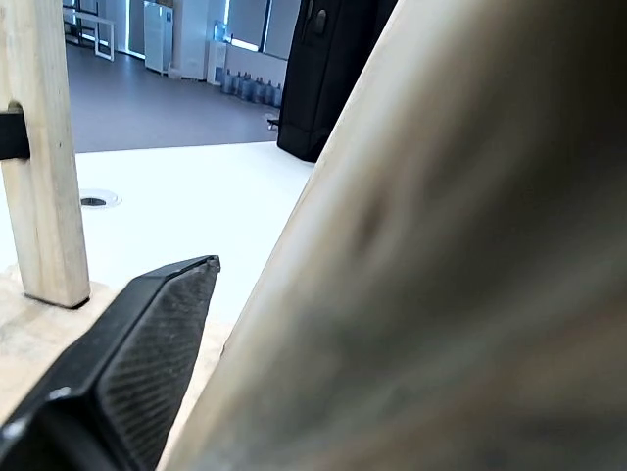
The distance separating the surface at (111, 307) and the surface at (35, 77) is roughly 20.8 cm.
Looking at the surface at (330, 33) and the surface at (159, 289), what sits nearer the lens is the surface at (159, 289).
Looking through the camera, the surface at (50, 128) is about 19.7 cm away.
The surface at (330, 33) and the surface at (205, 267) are 65.9 cm apart.
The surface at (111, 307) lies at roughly 7.1 cm from the camera.
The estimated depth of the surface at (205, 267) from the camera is 8.6 cm.
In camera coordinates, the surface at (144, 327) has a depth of 6.6 cm.
